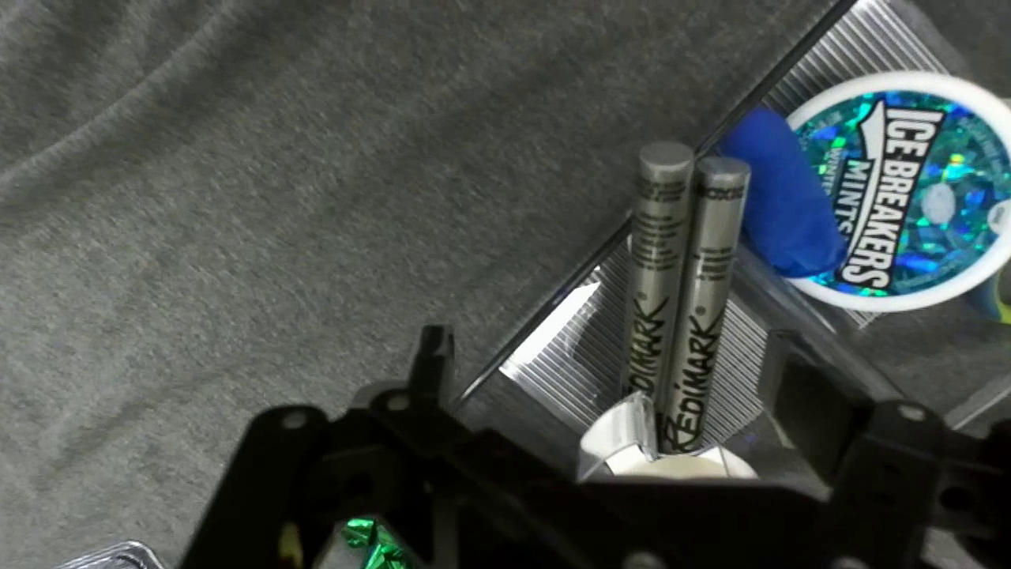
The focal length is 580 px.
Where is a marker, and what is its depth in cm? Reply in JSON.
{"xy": [721, 175], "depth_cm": 17.9}
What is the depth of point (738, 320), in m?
0.25
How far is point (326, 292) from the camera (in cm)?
25.5
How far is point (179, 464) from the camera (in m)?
0.29
